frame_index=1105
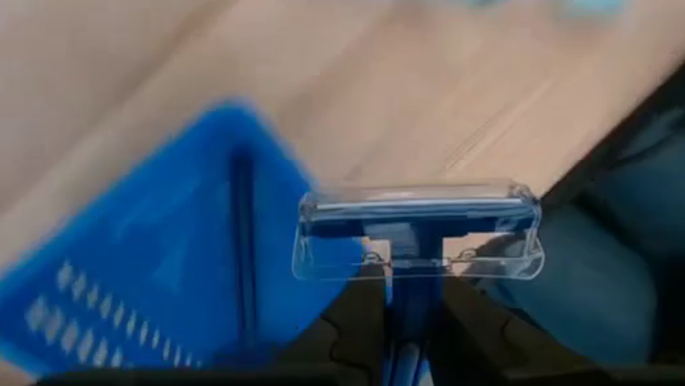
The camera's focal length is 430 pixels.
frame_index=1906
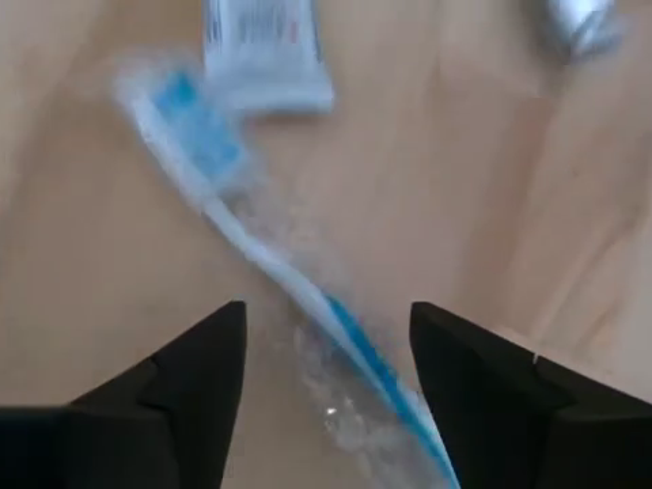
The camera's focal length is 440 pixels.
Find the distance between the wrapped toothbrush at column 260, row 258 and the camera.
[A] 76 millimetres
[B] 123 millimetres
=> [B] 123 millimetres
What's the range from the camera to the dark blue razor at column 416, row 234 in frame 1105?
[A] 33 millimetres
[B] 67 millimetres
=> [B] 67 millimetres
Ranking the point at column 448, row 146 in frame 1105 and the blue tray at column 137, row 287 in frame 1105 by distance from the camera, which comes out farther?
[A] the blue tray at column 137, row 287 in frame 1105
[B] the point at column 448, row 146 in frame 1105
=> [B] the point at column 448, row 146 in frame 1105
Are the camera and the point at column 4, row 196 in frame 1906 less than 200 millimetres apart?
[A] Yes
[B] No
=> [A] Yes
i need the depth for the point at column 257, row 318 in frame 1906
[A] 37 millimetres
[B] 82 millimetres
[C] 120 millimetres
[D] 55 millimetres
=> [C] 120 millimetres
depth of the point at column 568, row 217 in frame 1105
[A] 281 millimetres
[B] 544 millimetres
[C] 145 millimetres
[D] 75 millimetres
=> [A] 281 millimetres
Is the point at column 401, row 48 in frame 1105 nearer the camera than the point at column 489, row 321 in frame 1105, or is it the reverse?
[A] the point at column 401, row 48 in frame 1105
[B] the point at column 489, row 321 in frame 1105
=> [B] the point at column 489, row 321 in frame 1105
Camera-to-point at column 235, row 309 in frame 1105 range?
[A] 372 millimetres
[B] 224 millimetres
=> [B] 224 millimetres
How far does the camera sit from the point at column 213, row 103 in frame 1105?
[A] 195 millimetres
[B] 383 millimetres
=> [A] 195 millimetres
